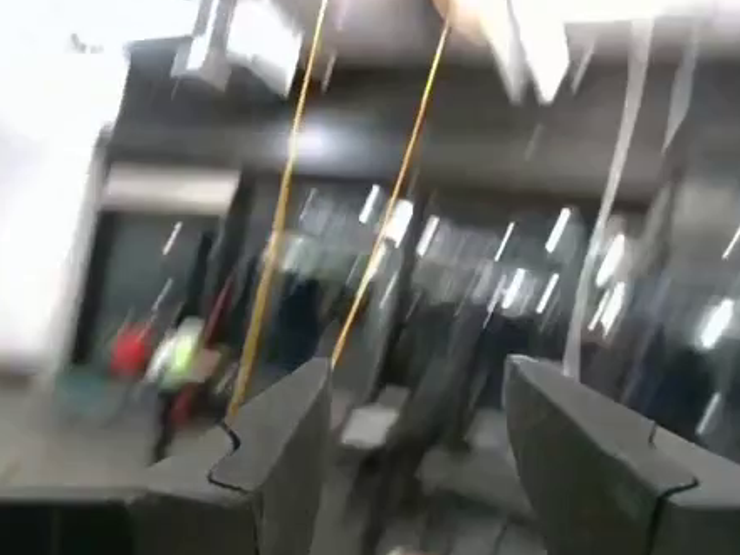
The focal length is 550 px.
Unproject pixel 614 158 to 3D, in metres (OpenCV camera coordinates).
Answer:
(1.282, -0.624, 2.849)

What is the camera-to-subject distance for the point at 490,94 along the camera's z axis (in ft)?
10.462

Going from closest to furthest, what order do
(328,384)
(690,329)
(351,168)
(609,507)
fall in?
(609,507) → (328,384) → (690,329) → (351,168)

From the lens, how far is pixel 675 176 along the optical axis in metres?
2.783

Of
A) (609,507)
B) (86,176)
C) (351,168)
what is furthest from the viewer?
(86,176)

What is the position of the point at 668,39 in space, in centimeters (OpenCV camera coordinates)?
(153.3, -122.4, 278.7)

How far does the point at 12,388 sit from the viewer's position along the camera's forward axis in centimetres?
357.9

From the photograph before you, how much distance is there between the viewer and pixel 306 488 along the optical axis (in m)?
0.071

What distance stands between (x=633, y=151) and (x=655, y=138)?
0.391 ft

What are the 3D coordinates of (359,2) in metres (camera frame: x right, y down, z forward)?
(-0.055, -1.493, 2.940)

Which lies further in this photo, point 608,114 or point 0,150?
point 0,150

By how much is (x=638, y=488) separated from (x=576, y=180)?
3.197 m

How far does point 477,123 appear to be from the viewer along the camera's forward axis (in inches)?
126.72

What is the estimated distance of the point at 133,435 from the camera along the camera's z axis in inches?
128.57

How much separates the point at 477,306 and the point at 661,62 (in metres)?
1.586

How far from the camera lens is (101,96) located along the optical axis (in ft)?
12.878

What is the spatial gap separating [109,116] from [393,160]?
7.252 feet

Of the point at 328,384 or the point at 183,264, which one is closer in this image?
the point at 328,384

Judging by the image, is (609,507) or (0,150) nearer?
(609,507)

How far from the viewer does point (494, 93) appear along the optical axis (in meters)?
3.184

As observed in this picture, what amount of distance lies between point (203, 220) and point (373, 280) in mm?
1383

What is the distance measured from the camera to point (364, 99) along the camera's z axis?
11.513 feet
